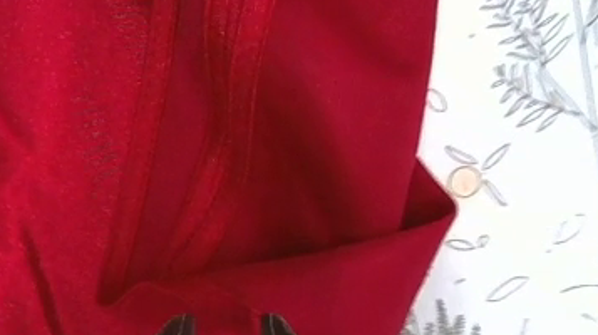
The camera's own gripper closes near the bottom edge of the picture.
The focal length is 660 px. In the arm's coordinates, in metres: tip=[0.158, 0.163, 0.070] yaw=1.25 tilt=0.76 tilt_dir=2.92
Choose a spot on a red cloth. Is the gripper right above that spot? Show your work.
Red cloth: at (151, 51)
Spot straight below the gripper: (244, 291)
Offset right in the image ≈ -0.028 m
Offset up in the image ≈ 0.072 m
Image right, in the arm's axes = (cos(yaw), sin(yaw)) = (cos(1.25), sin(1.25)) = (0.315, 0.949)
Image up, in the arm's axes = (-sin(yaw), cos(yaw)) = (-0.949, 0.315)
Move = offset right × image right + offset up × image up = -0.028 × (0.315, 0.949) + 0.072 × (-0.949, 0.315) = (-0.077, -0.004) m
Goal = tip + move = (0.158, 0.163) + (-0.077, -0.004) = (0.081, 0.159) m
Length of the move = √((-0.077)² + (-0.004)²) = 0.077 m
Lined up (within 0.02 m)? 0.077 ≥ 0.02, so no
